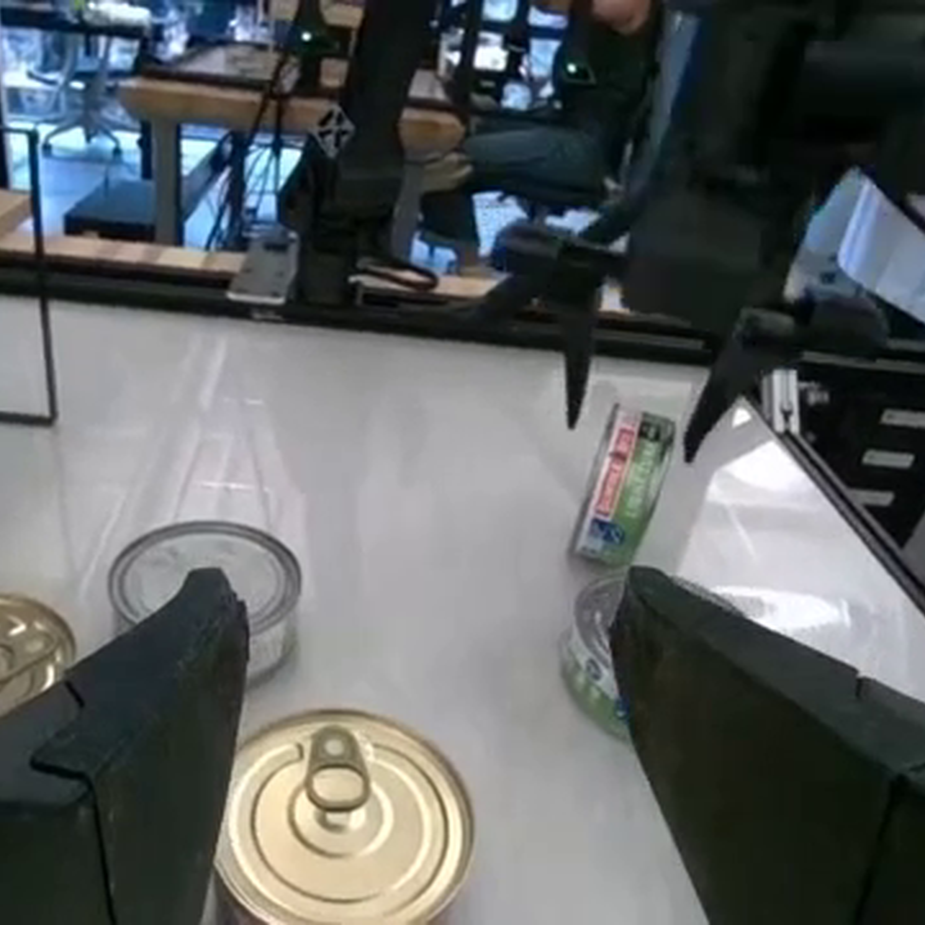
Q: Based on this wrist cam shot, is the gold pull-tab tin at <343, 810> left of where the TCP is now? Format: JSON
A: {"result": true}
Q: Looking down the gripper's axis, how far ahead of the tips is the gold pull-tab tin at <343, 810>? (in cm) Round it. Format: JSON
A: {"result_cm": 12}
